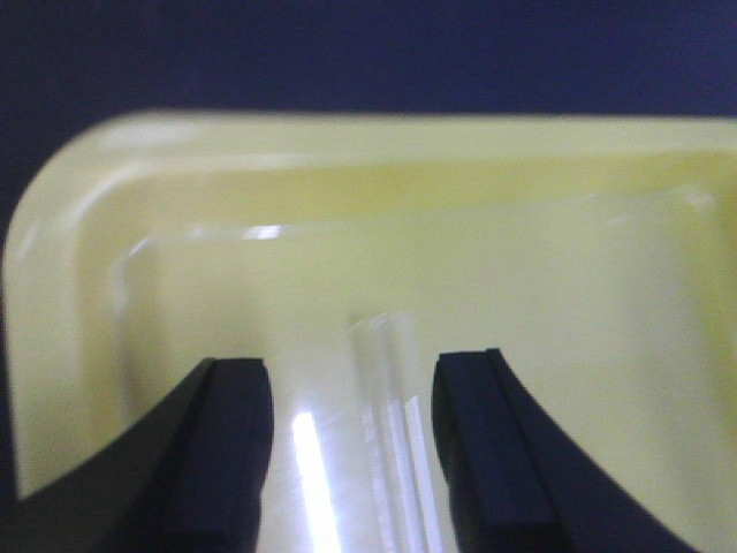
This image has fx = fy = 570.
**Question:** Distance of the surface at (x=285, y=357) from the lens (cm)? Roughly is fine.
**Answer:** 20 centimeters

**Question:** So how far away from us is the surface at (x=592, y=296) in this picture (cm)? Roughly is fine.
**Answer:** 26 centimeters

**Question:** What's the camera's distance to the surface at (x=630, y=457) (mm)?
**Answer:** 250 millimeters

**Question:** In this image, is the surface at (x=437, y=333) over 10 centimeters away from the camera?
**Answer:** yep

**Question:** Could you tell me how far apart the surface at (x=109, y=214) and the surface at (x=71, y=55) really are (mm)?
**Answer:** 66 millimeters

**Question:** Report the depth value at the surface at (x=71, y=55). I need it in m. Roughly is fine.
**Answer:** 0.18 meters

